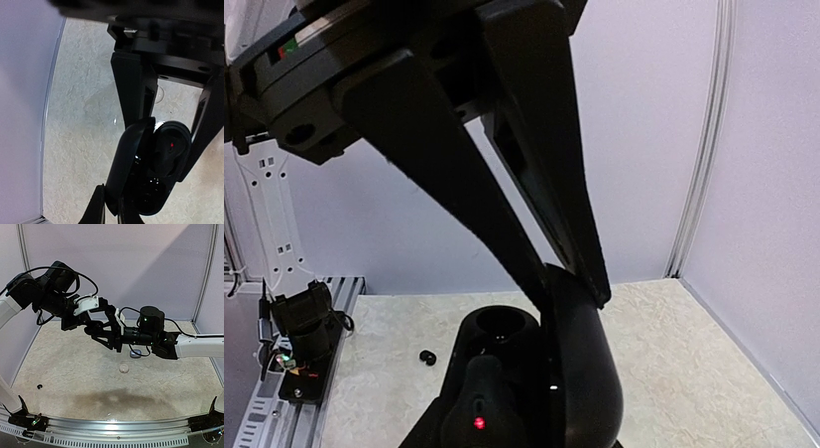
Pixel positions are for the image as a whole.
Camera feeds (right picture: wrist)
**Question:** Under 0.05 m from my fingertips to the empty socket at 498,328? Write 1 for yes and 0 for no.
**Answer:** 1

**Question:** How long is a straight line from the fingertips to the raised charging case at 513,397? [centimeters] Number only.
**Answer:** 2.7

